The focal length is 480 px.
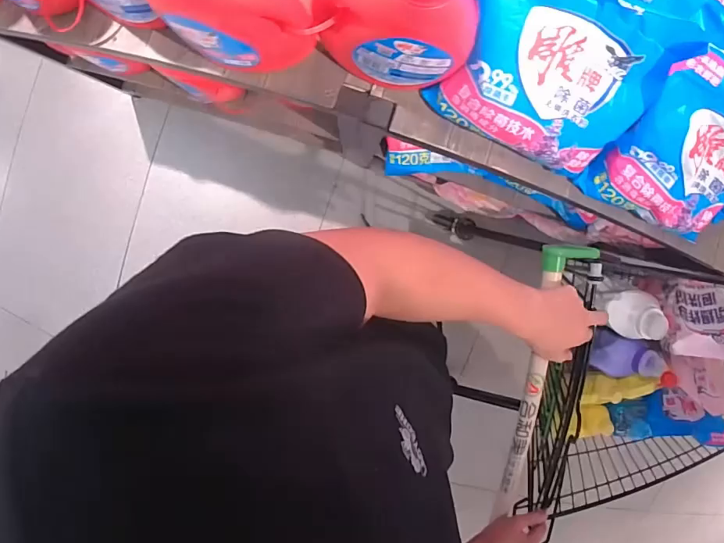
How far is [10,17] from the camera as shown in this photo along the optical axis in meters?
0.582

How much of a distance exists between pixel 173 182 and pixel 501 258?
3.619 feet

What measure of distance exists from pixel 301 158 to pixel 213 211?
33.0 centimetres

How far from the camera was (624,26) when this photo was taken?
1.380 ft

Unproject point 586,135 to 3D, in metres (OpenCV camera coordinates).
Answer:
(0.290, -0.161, 0.543)

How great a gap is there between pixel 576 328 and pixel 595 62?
0.322 metres

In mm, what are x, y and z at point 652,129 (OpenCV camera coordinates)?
(379, -167, 515)

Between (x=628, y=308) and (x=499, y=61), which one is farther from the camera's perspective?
(x=628, y=308)

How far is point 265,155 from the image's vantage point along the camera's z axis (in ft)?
4.680

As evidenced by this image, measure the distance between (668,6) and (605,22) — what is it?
107mm

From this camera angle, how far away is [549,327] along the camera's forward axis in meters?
0.535

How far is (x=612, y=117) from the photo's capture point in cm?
51.8

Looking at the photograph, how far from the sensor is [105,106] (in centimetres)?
136.5

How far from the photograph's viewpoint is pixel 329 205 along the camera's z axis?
1461mm

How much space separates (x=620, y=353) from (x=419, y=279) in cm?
73.5

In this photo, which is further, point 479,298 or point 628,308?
point 628,308

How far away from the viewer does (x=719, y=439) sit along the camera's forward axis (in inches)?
33.81

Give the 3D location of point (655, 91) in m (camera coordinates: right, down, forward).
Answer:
(0.364, -0.201, 0.472)

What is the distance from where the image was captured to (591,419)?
39.20 inches

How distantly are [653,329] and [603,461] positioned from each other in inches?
13.18
